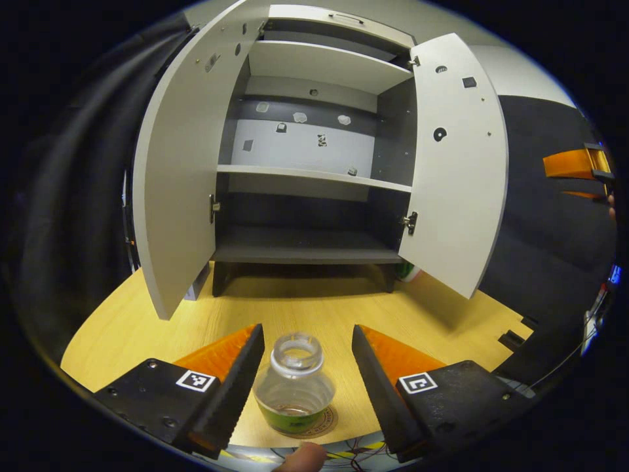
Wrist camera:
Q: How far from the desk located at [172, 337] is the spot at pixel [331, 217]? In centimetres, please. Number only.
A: 61.0
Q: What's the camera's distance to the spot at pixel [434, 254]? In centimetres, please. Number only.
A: 39.1
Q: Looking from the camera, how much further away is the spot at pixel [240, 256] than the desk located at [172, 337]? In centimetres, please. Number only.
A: 15.3
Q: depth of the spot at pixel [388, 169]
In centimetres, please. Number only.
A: 59.8
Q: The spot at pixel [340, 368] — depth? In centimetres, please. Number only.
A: 28.1
